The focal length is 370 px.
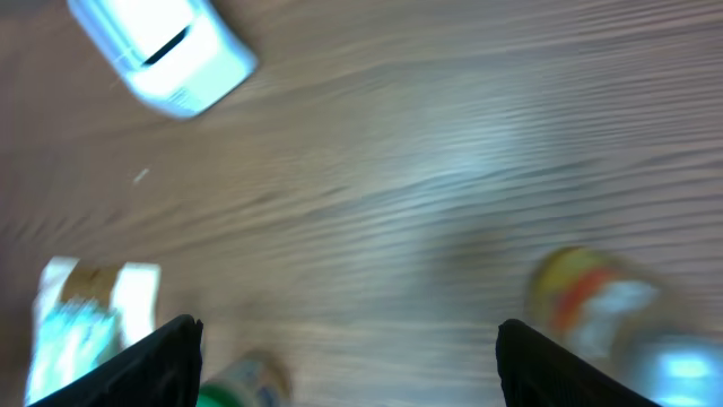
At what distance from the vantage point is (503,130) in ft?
0.932

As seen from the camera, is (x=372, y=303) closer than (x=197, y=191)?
Yes

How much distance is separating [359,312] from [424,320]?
2.16 inches

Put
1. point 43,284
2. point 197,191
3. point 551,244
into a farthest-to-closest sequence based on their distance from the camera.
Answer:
point 43,284 → point 197,191 → point 551,244

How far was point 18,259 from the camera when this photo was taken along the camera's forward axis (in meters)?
0.436

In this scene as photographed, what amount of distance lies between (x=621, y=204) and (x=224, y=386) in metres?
0.326

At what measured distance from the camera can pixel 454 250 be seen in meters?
0.293

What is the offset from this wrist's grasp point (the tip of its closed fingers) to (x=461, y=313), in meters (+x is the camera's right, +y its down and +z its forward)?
(0.082, 0.054, 0.196)

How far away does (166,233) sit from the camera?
37.4cm

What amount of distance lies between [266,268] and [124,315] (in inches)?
6.43

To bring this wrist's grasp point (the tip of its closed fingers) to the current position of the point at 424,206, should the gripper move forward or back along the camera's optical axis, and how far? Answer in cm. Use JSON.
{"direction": "forward", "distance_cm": 20.6}

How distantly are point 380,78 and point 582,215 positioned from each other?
0.192 m

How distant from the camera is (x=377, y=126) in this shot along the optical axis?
0.313 meters

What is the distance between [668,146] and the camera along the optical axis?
0.253 meters

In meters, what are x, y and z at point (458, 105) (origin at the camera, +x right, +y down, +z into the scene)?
(0.080, -0.077, 0.294)

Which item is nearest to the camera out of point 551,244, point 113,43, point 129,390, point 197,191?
point 129,390

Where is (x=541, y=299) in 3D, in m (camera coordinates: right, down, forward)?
(0.138, 0.073, 0.274)

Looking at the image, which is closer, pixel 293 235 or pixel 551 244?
pixel 551 244

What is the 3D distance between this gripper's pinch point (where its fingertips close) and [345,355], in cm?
24.4

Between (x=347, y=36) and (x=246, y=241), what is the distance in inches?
8.19

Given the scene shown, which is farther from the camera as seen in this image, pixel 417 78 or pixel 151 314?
pixel 151 314

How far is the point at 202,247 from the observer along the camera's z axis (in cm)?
36.1

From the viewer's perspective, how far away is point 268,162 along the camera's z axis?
13.48 inches

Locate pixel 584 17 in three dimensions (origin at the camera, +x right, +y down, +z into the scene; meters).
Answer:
(0.168, -0.137, 0.269)

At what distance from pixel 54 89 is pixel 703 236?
0.634m

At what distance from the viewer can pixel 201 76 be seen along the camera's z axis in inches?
12.65

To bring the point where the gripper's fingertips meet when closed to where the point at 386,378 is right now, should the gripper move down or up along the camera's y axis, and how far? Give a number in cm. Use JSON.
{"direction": "down", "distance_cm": 11.4}
